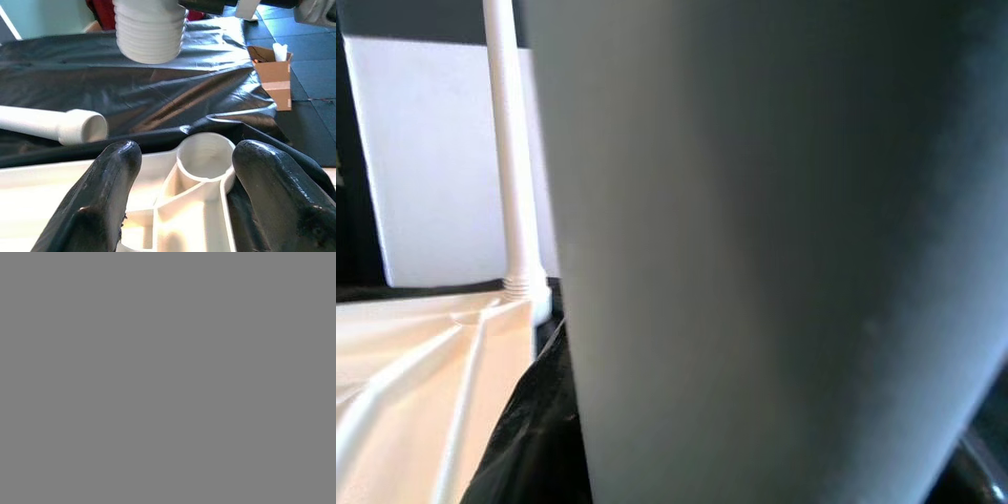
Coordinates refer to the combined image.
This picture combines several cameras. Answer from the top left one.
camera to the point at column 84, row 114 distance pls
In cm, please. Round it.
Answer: The depth is 22 centimeters.
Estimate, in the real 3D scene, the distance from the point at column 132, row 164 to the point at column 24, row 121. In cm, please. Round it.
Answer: Approximately 20 centimeters.
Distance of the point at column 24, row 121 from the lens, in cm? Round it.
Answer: It's roughly 23 centimeters from the lens.
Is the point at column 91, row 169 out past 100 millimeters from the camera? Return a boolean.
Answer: false
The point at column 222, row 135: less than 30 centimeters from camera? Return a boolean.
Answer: true
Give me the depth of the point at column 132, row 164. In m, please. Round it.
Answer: 0.09 meters from the camera.
